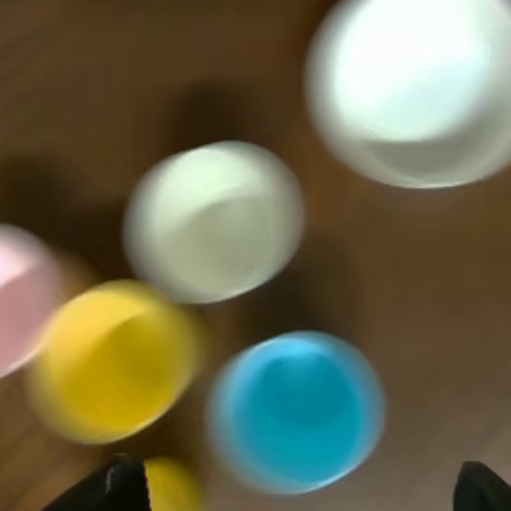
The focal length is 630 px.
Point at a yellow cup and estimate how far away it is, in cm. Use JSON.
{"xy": [116, 364], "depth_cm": 34.6}
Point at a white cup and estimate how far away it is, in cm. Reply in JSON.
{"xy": [214, 210], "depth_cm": 34.4}
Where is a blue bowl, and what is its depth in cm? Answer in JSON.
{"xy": [294, 410], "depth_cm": 38.4}
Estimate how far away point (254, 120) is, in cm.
39.6
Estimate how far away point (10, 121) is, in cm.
41.4
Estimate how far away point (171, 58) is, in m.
0.403
